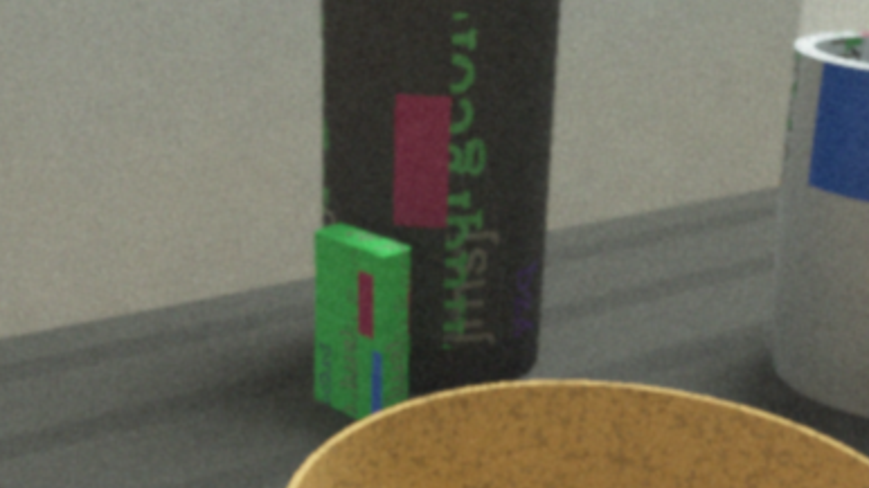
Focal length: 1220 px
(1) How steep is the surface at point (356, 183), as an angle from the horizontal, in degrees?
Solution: 90
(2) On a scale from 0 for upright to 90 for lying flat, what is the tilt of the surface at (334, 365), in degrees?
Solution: 0
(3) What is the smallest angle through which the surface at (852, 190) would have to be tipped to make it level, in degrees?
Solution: 88
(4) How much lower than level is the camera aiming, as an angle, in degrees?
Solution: 18
